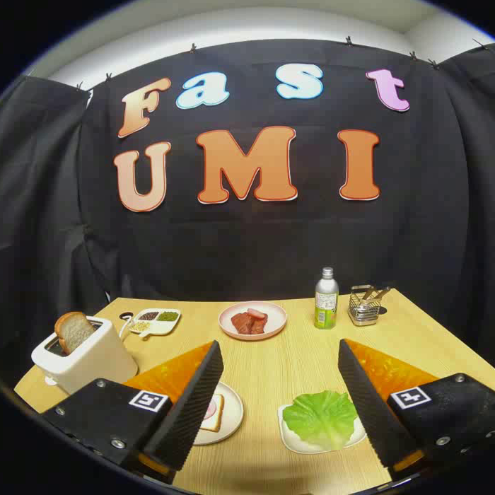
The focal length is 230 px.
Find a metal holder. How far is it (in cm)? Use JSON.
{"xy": [365, 305], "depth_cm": 60.3}
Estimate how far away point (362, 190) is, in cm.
79.2
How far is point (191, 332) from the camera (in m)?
0.603
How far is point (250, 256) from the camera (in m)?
0.894
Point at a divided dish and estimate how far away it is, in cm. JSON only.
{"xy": [154, 321], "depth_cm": 61.5}
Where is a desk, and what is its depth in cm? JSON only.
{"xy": [274, 368], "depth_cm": 46.5}
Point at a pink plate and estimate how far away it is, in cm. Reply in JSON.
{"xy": [276, 321], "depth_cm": 66.5}
